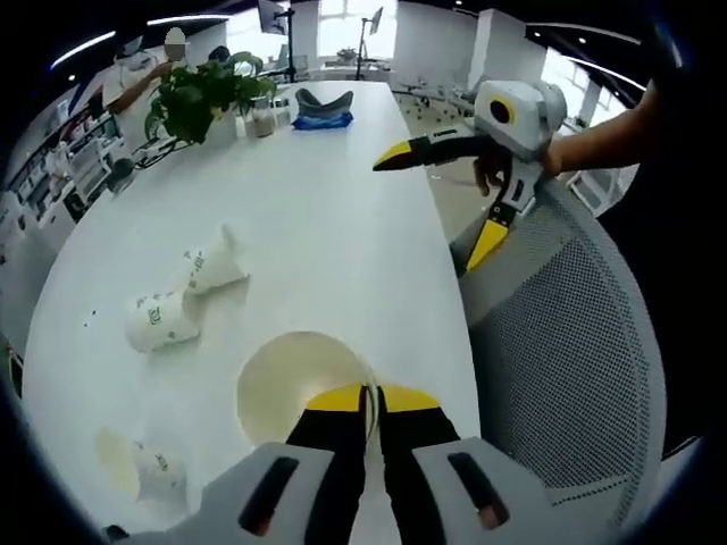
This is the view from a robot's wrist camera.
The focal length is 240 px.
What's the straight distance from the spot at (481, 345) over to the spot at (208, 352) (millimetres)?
321 millimeters
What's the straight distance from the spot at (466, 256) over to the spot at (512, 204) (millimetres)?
139 millimeters
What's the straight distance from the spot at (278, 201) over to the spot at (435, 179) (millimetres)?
1950 millimeters
